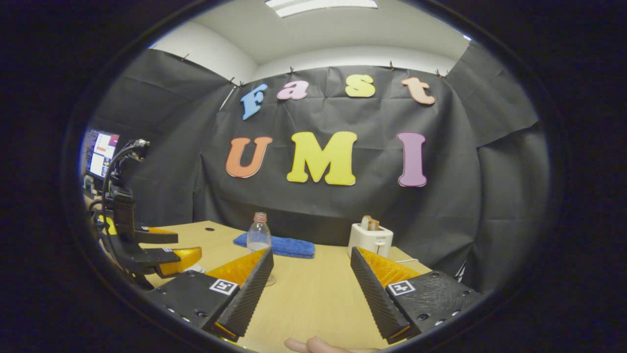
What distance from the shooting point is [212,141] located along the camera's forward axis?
3.476ft

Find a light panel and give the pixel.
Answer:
(321,5)

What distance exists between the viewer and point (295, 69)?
1.161 meters

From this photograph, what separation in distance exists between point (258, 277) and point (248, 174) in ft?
2.947

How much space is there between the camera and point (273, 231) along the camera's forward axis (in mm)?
810

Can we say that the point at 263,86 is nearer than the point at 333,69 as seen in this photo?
No

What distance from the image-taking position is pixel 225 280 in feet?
0.212

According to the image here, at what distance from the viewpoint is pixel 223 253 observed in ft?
1.514

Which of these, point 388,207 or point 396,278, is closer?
point 396,278

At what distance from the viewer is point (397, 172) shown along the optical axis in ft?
2.174

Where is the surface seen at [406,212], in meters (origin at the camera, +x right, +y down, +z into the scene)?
(0.428, 0.170, 0.635)

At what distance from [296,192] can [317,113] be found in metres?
0.551

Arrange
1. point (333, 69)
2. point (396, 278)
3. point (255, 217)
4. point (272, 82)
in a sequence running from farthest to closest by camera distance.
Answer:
point (272, 82), point (333, 69), point (255, 217), point (396, 278)

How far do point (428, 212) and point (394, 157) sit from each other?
1.111 feet

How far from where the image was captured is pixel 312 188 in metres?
0.787

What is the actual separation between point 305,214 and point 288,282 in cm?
43.0

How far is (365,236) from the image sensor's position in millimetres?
479

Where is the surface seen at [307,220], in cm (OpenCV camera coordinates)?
(-3.9, 22.9, 76.4)
